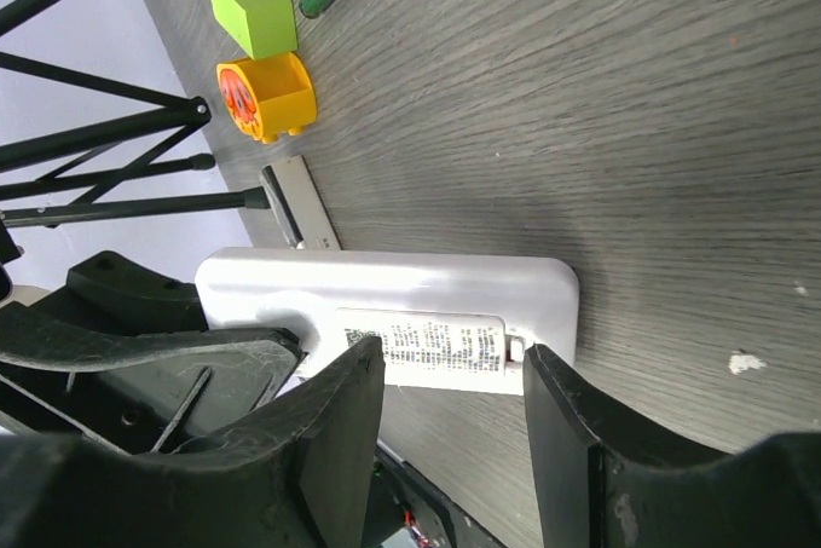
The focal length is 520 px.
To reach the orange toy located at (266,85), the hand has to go left.
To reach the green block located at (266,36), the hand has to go left.
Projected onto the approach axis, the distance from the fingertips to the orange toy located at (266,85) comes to 16.6 centimetres.
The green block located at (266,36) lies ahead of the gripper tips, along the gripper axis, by 17.5 centimetres.
